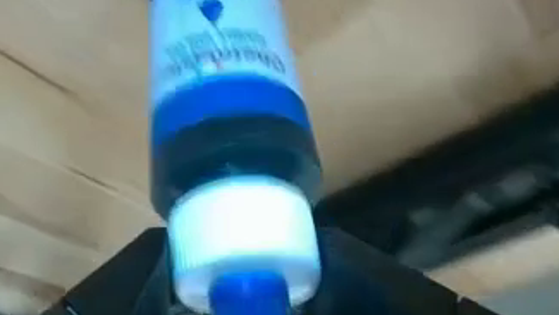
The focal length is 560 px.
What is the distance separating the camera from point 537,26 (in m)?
0.20

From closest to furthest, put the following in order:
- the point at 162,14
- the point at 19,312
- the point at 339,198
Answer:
the point at 162,14
the point at 339,198
the point at 19,312

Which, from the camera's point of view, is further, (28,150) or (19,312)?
(19,312)

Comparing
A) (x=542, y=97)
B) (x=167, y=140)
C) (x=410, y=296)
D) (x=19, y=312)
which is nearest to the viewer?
(x=410, y=296)

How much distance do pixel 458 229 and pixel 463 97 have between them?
7.1 centimetres

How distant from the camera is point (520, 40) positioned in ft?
0.68

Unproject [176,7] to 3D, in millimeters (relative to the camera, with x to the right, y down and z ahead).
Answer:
(-23, -33, 124)

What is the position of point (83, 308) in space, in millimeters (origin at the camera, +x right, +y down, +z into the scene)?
(-25, 20, 70)

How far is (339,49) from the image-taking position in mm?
195

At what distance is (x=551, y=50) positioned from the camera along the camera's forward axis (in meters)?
0.21

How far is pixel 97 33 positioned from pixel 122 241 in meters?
0.13

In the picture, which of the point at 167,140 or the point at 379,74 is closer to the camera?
the point at 167,140

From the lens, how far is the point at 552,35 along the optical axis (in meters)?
0.21

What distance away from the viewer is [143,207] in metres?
0.25

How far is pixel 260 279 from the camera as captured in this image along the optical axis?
0.09 m

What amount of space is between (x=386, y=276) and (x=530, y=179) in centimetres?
18.3

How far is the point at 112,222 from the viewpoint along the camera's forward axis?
260 millimetres

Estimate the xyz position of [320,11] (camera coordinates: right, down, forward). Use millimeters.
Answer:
(12, -46, 180)

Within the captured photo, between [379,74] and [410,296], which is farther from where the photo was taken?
[379,74]

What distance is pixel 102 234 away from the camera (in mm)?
267

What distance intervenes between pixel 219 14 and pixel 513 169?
16.2 cm

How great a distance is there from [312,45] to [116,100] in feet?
0.23
